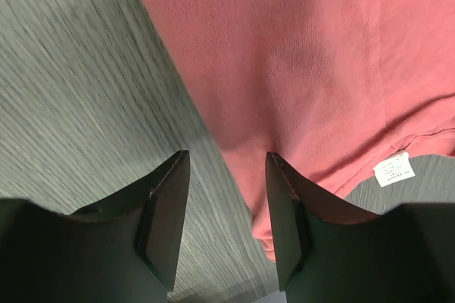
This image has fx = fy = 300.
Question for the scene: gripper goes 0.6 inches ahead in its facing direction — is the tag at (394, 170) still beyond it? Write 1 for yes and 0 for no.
1
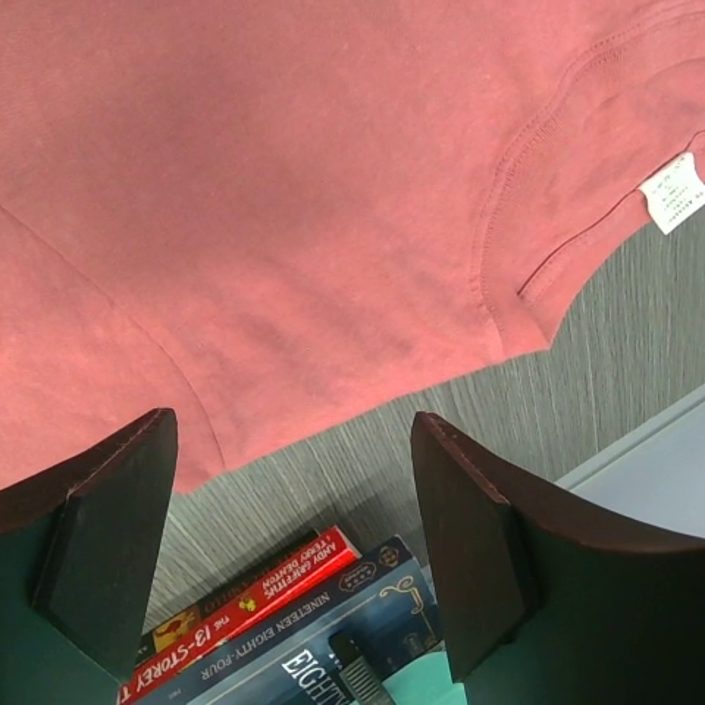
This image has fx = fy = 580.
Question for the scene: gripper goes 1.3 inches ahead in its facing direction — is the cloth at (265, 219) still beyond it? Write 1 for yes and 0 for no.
1
